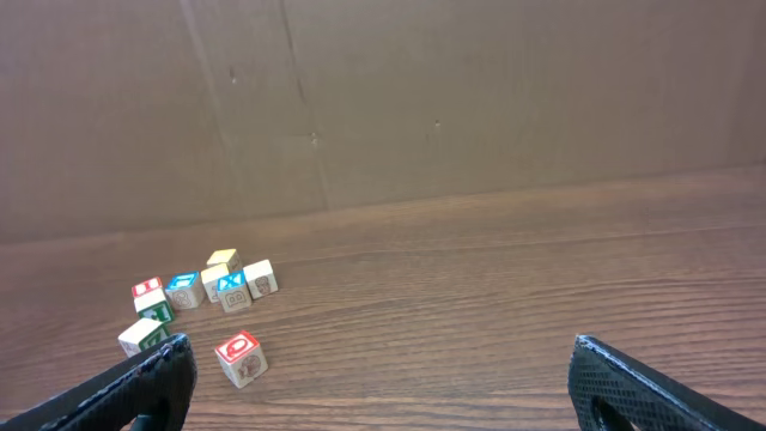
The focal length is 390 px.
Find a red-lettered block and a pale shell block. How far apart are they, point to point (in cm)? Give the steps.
Red-lettered block: pixel (241, 352), depth ≈ 33.3 cm
Pale shell block: pixel (259, 273), depth ≈ 44.7 cm
Gap across the image ≈ 5.4 cm
Depth gap = 44.7 - 33.3 = 11.4 cm
Straight-line distance = sqrt(gap across the image^2 + depth gap^2) = sqrt(5.4^2 + 11.4^2) = 12.6 cm
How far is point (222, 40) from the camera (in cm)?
55.7
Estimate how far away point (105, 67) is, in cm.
58.9
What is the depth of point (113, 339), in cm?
42.5
